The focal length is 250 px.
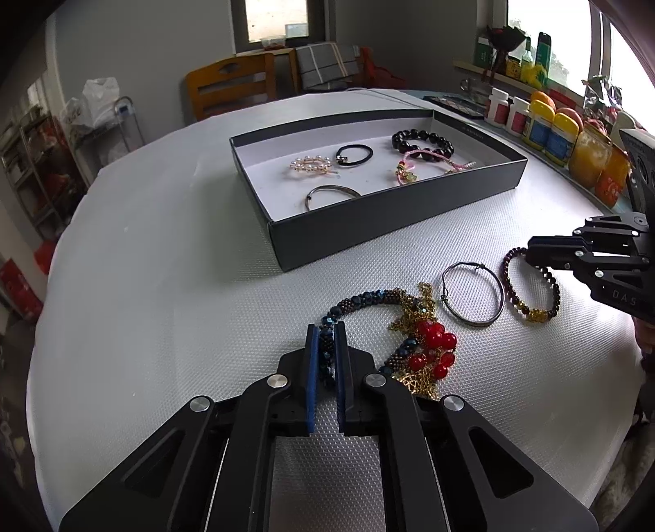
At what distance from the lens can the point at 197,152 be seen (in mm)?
316

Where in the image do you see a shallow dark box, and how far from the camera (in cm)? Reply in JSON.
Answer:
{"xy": [381, 223], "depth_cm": 16.8}

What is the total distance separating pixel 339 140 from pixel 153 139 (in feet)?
3.854

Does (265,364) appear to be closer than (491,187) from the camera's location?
Yes

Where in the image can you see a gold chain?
(414,315)

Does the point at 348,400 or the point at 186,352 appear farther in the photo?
the point at 186,352

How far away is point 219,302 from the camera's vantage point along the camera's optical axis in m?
0.147

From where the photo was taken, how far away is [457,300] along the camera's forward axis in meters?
0.142

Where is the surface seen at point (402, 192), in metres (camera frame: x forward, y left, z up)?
(0.153, -0.049, 0.050)

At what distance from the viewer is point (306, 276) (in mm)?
158

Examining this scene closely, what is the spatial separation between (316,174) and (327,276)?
0.123 metres

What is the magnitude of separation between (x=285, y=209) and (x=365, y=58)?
1.235 metres

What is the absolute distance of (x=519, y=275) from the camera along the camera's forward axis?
15.1cm

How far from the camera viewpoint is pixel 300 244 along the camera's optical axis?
0.147 meters

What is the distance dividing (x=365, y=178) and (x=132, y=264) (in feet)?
0.755

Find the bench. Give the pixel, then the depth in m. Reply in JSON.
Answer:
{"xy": [164, 287], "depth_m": 0.156}

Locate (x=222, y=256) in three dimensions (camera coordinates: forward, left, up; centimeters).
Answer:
(17.3, 7.6, 1.0)

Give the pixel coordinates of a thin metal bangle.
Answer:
(473, 293)

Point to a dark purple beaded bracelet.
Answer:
(532, 287)

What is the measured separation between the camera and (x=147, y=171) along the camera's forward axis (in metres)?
0.298

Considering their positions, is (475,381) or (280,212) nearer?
(475,381)

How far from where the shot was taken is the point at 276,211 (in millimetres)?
199
